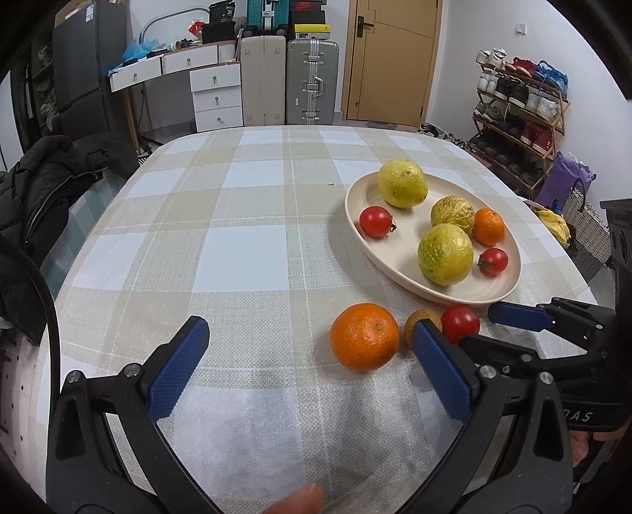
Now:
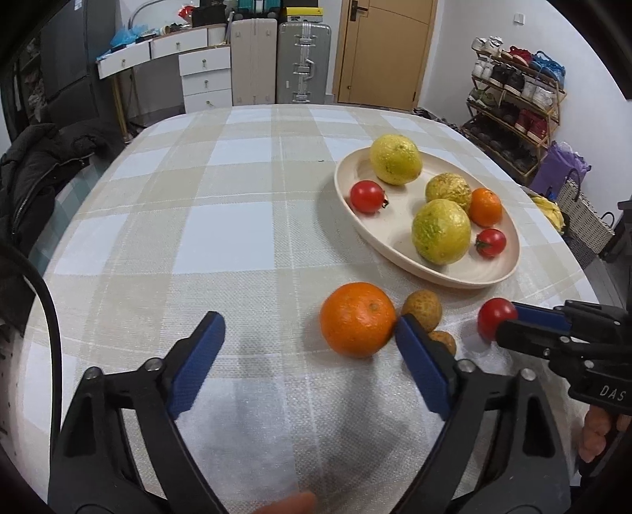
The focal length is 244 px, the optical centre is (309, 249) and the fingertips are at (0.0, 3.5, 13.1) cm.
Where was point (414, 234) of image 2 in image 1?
[420, 258]
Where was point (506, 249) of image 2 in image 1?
[508, 267]
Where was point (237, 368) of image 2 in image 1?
[254, 379]
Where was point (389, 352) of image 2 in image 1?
[393, 366]
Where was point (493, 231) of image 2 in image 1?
[495, 250]
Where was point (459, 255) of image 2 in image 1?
[462, 276]
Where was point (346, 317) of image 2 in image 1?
[353, 336]
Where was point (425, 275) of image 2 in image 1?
[429, 296]
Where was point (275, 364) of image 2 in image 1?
[288, 376]
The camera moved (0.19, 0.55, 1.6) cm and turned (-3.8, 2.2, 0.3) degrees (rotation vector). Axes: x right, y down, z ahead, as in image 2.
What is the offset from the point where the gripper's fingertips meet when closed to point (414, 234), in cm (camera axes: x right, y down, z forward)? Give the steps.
Match in image 1: (420, 258)
Lens distortion: small
Corrected for the turn = (420, 258) rotated by (3.8, -2.2, -0.3) degrees = (409, 241)
Shift in y = 241 - 234 = 7 px, too small to triangulate
Depth ~ 19.2 cm
Right of the camera ~ 8.8 cm
Down from the camera ~ -1.3 cm
From the fingertips = (right, down, depth) - fingertips = (8.8, -1.3, 19.2) - (0.0, 3.5, 13.1) = (8.8, -4.8, 6.1) cm
Is that point where the fingertips would close? no
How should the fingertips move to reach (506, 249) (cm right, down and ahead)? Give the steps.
Match in image 1: (508, 267)
Lens distortion: too large to triangulate
Depth ~ 20.8 cm
Right of the camera ~ 22.3 cm
Down from the camera ~ 0.1 cm
From the fingertips = (right, down, depth) - fingertips = (22.3, 0.1, 20.8) - (0.0, 3.5, 13.1) = (22.3, -3.4, 7.7) cm
Is that point where the fingertips would close? no
